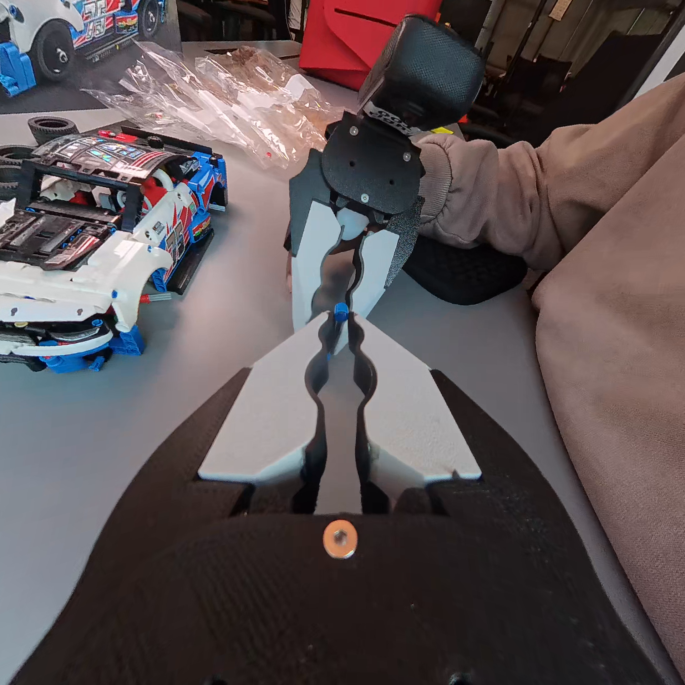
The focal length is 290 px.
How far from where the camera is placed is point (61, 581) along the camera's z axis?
0.121 m

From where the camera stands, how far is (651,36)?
815 millimetres

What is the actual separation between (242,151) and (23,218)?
1.172 ft

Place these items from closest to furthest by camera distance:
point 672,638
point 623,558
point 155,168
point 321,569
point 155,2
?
point 321,569, point 672,638, point 623,558, point 155,168, point 155,2

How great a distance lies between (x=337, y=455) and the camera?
0.181 m

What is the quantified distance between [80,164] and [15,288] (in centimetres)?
10.9

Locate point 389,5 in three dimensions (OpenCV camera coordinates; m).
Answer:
(0.112, -0.796, 0.678)

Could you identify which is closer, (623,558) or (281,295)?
(623,558)

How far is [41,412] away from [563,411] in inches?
13.79

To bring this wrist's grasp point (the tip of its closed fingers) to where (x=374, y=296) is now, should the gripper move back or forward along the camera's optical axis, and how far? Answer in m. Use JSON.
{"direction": "forward", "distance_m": 0.065}

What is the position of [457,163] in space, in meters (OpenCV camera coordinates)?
(0.118, -0.184, 0.295)

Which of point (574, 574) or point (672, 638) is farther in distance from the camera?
point (672, 638)

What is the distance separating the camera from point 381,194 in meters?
0.203

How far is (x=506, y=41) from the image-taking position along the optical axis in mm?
4428

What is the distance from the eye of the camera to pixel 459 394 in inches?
3.39

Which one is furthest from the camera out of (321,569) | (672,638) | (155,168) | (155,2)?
(155,2)

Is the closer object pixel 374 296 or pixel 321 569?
pixel 321 569

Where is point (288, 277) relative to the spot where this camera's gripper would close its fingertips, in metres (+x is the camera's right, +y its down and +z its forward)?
(-0.045, -0.040, 0.088)

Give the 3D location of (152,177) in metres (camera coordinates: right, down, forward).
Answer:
(-0.155, -0.135, 0.235)

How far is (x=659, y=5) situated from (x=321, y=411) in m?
7.455

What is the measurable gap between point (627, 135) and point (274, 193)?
15.04 inches

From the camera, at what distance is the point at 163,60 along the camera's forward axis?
1.269 ft

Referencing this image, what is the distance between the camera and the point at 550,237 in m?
0.343

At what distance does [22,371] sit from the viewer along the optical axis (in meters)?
0.171

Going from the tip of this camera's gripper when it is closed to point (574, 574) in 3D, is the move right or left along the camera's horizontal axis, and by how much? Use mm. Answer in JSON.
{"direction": "right", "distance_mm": 40}

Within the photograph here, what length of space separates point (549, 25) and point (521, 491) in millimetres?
7527

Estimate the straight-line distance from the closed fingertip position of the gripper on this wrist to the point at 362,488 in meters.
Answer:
0.104
